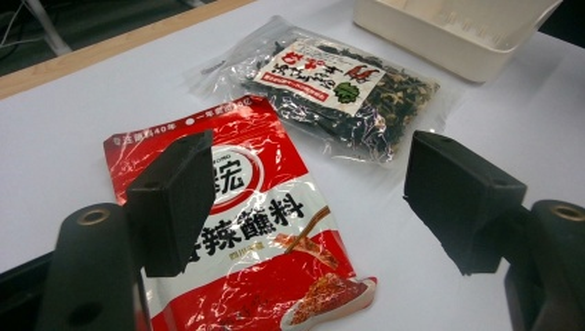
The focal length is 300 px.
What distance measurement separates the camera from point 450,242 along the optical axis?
0.284 feet

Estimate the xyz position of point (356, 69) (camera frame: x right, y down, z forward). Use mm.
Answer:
(75, -109, 339)

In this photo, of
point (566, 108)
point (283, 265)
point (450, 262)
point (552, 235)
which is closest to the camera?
point (552, 235)

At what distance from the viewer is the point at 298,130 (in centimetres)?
30.9

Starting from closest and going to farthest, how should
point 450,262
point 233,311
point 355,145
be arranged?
point 233,311, point 450,262, point 355,145

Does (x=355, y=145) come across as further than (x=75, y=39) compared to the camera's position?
No

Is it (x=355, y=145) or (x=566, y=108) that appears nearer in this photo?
(x=355, y=145)

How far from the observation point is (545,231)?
6.3 cm

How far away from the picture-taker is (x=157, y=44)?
1.265ft

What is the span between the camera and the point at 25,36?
149.2 centimetres

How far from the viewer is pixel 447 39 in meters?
0.362

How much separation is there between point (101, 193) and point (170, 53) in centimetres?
20.9

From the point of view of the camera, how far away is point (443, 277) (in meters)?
0.227

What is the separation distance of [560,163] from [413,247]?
21.0 centimetres

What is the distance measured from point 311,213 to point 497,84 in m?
0.325

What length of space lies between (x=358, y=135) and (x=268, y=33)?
207mm

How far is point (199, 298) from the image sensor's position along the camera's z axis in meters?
0.190

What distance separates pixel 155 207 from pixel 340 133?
0.743 ft

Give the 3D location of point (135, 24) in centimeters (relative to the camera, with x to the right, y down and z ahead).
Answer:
(-85.3, -77.6, 163.1)

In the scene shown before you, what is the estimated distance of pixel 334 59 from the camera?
352mm

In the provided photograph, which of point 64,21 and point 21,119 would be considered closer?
point 21,119

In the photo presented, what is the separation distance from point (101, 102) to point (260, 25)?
0.781ft

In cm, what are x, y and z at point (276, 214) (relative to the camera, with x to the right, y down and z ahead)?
(-1.2, 4.0, 24.3)
